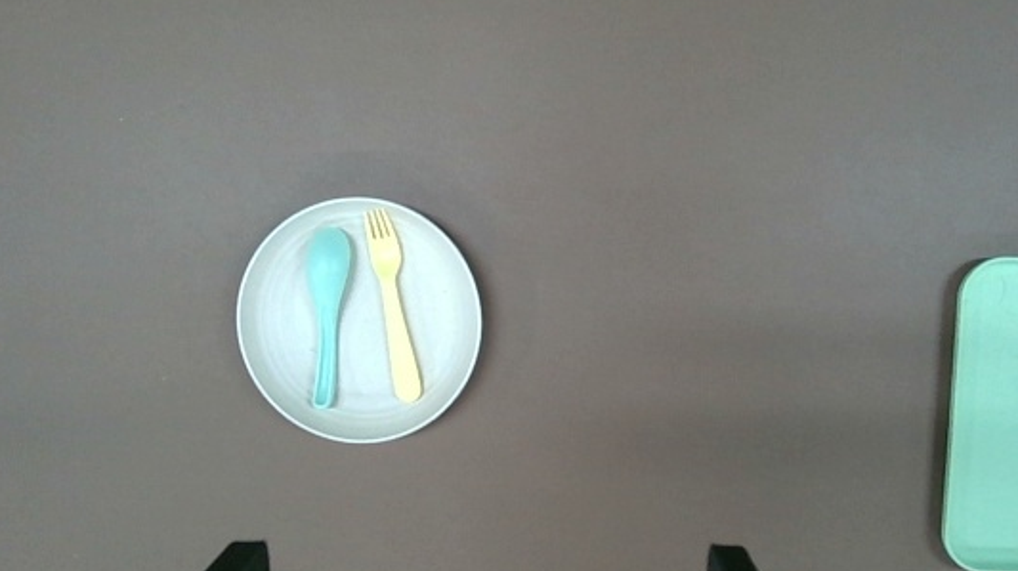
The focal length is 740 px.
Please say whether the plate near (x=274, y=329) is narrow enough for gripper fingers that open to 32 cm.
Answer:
yes
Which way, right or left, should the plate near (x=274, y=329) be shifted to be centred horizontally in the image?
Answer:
right
